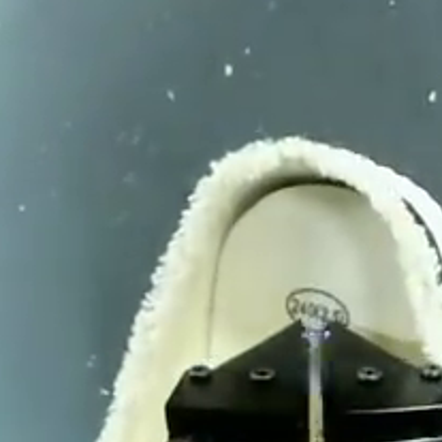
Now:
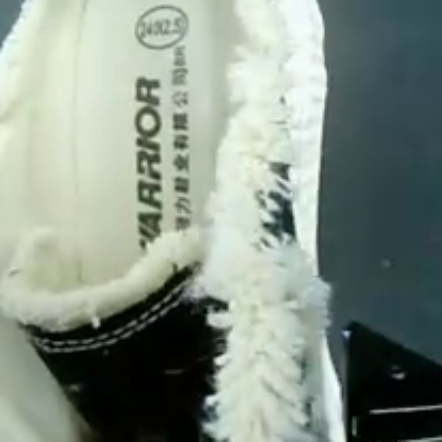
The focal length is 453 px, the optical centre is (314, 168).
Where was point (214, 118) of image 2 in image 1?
hidden
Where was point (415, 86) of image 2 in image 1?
out of view
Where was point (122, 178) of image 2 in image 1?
out of view
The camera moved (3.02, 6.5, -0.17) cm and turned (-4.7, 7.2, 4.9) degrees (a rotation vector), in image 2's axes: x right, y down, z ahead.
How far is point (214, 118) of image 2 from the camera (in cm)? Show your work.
Same point in image 1: hidden, so can't triangulate
Estimated depth ≈ 10.6 cm
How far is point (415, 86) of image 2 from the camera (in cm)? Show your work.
Same point in image 1: out of view, so can't triangulate
Estimated depth ≈ 12.8 cm
